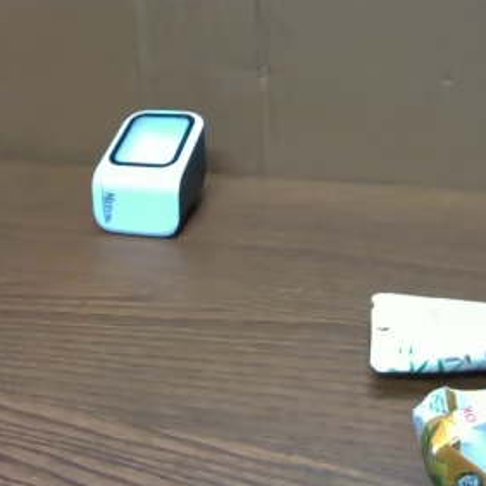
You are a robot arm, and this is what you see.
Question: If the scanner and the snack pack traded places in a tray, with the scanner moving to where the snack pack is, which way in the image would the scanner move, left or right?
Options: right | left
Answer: right

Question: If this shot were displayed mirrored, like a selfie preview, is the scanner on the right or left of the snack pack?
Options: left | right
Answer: right

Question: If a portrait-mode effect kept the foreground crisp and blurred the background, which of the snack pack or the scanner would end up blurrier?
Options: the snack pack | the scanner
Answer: the scanner

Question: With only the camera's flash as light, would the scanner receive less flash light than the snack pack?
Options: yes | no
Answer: yes

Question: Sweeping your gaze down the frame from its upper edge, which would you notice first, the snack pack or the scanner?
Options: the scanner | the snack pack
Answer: the scanner

